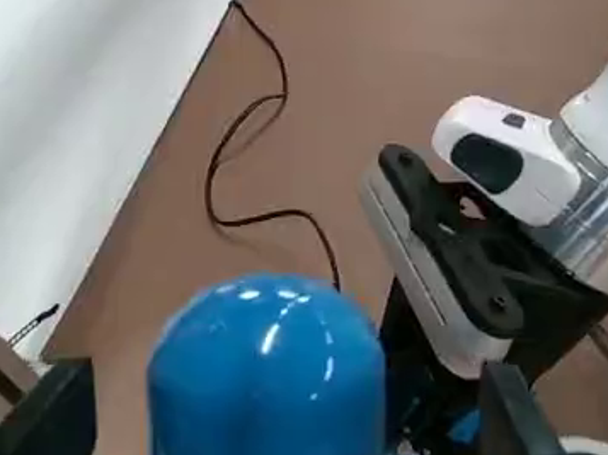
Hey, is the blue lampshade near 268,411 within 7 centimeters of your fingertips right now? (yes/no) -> Yes.
